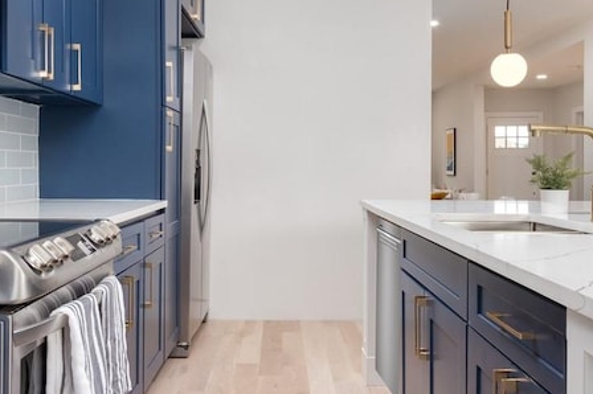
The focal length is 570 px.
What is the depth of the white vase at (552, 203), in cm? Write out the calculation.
Opposite edges: (539, 202), (569, 202)
Actual size ~ 12.1 cm
Size in pixels = 569 - 539 = 30 px
Distance from the camera = focal length * actual size / size in pixels = 570 * 12.1 / 30 = 229.9 cm
